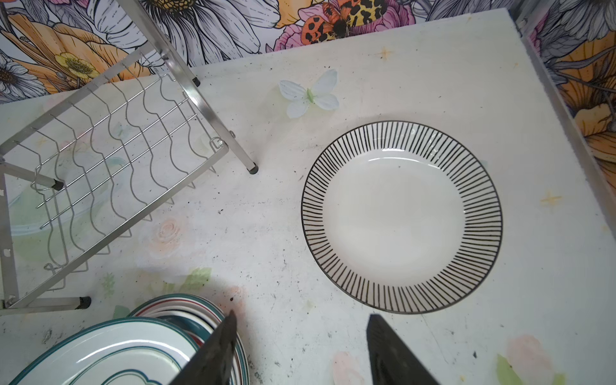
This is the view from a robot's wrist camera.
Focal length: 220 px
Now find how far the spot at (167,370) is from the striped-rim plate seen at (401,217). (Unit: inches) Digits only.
12.6
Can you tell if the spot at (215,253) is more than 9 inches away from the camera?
yep
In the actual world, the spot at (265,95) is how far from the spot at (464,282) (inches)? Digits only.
14.9
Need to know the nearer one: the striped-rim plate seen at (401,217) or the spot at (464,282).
spot at (464,282)
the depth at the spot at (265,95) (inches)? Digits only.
15.2
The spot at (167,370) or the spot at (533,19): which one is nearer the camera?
spot at (167,370)
